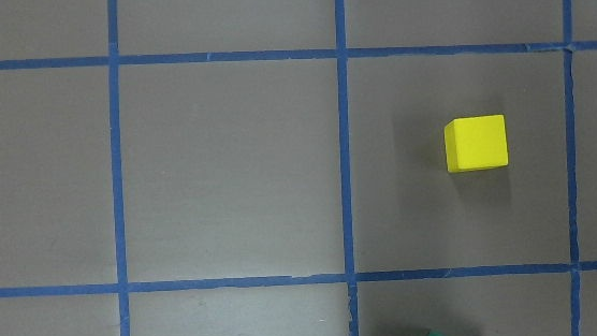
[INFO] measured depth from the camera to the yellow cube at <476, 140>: 0.482 m
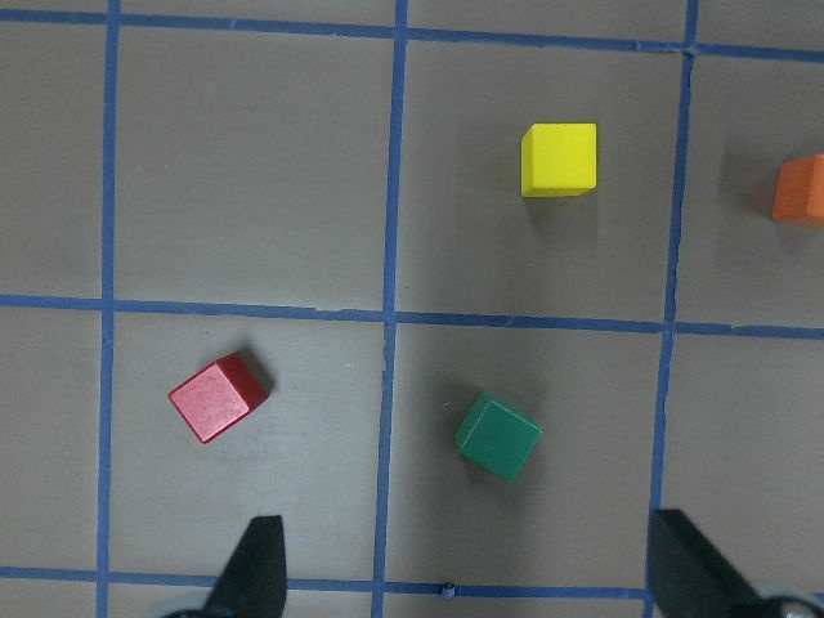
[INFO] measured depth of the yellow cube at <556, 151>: 0.456 m
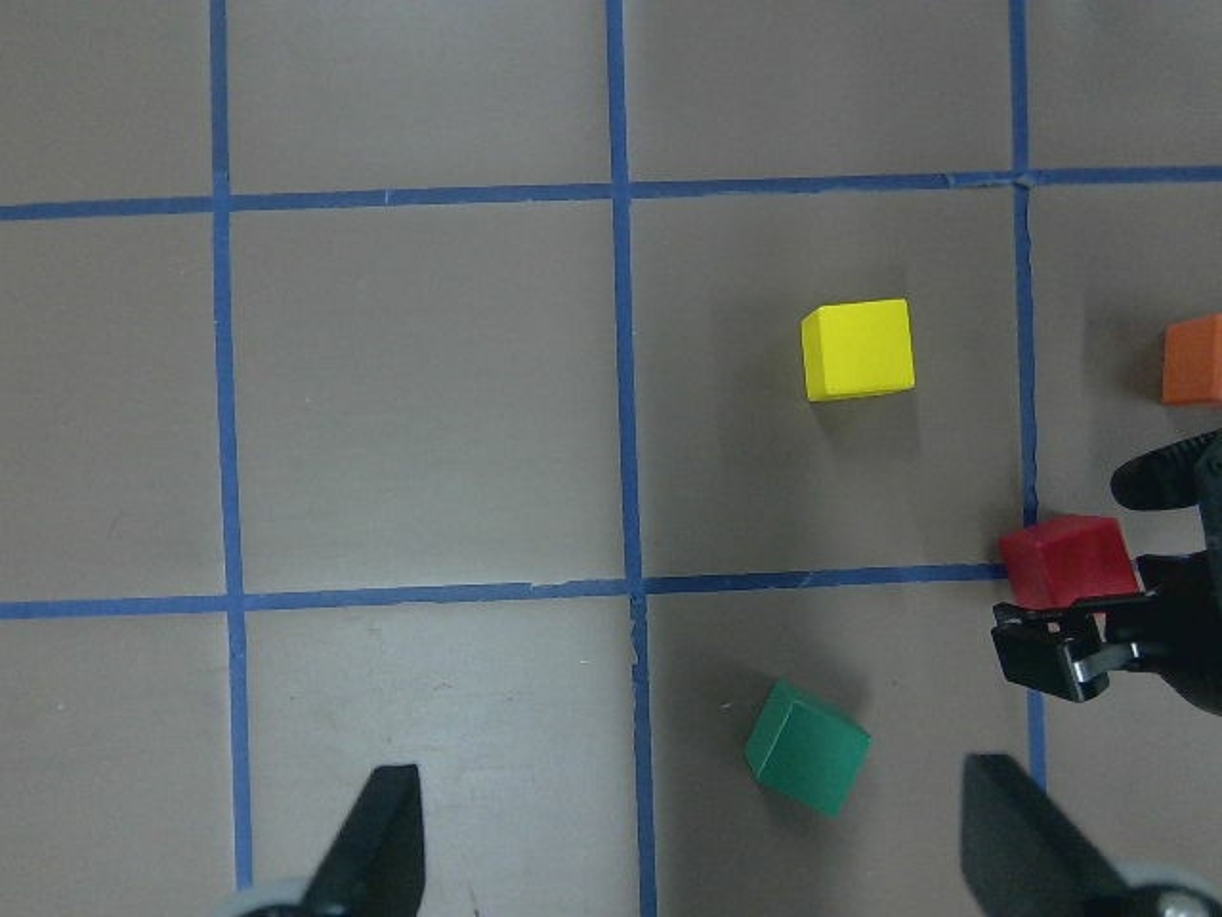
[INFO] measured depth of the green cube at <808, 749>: 0.483 m
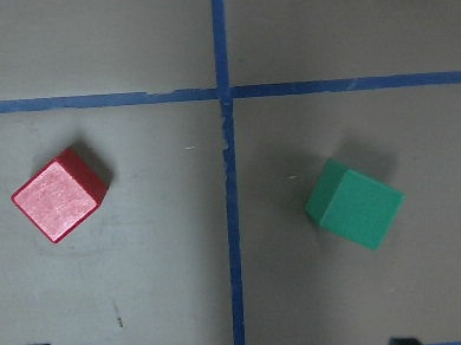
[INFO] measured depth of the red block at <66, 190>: 0.405 m
